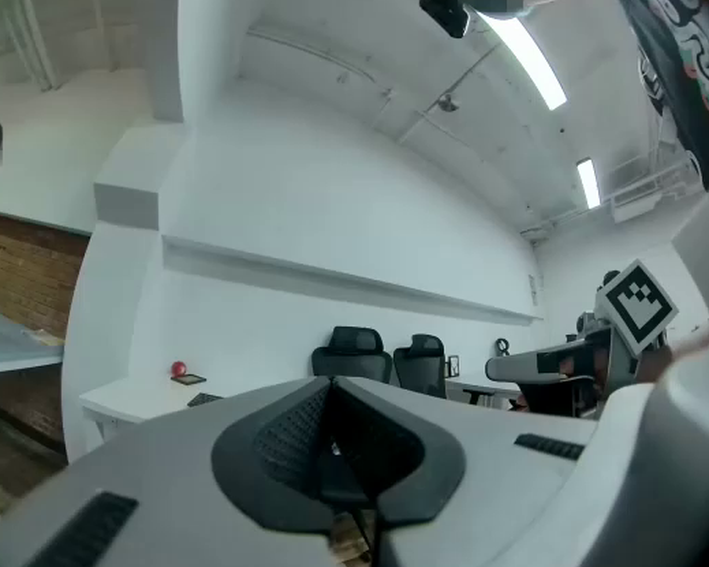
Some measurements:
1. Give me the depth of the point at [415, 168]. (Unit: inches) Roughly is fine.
83 inches
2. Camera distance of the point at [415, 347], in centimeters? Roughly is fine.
151 centimeters
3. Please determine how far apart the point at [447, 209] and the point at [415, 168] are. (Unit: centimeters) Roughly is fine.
58 centimeters
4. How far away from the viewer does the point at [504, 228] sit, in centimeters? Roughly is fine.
309 centimeters
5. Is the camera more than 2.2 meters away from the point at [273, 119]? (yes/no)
No
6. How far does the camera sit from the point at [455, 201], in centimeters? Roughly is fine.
237 centimeters
